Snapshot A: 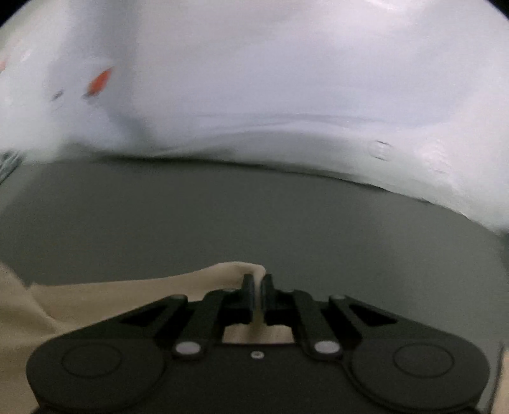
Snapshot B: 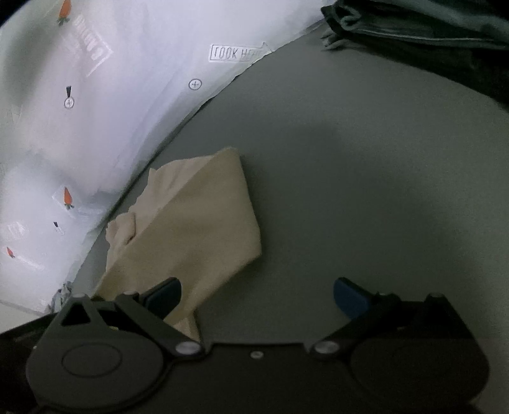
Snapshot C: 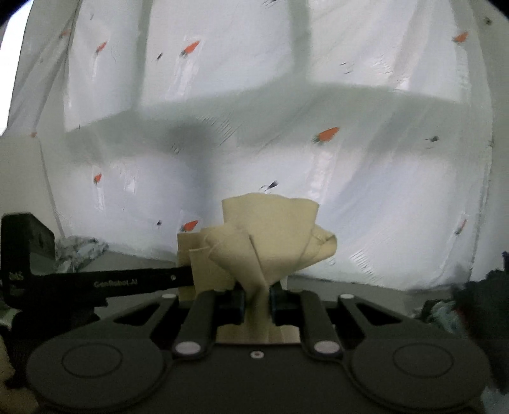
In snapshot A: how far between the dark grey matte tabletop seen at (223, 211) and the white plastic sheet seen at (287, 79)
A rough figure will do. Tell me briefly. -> Just about 0.18 meters.
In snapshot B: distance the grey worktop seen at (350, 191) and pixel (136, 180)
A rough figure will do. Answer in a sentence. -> I get 0.55 meters.
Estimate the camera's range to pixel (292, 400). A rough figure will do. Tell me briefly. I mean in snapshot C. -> Around 0.04 meters.
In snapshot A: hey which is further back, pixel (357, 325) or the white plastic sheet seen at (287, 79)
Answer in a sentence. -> The more distant is the white plastic sheet seen at (287, 79).
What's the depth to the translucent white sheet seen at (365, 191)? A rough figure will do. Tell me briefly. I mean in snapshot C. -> Depth: 0.58 meters.
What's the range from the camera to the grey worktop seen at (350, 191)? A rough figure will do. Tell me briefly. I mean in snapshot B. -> Estimated at 0.18 meters.
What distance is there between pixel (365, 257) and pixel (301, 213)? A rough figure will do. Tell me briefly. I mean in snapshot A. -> About 0.09 meters, straight-line.
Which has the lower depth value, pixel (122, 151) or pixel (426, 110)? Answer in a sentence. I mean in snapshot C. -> The nearer one is pixel (426, 110).
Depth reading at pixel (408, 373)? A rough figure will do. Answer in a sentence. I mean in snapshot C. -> I'd estimate 0.04 meters.
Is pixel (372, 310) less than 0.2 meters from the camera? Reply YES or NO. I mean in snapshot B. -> YES
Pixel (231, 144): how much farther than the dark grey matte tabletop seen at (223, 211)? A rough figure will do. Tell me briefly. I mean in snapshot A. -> Something like 0.07 meters.
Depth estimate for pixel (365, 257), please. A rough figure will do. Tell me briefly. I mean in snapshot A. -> Around 0.22 meters.
